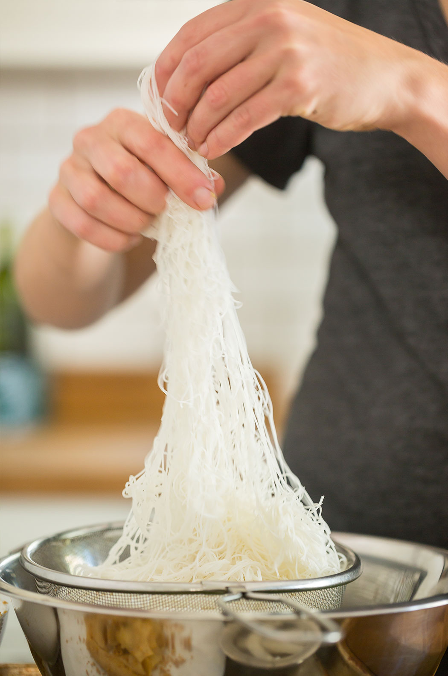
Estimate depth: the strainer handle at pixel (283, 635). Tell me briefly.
Roughly 446 mm.
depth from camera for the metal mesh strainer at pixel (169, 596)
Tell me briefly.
537 mm or so.
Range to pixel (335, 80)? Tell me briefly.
Somewhere near 573 mm.
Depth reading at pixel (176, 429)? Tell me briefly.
About 700 mm from the camera.
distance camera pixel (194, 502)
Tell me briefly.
About 651 mm.
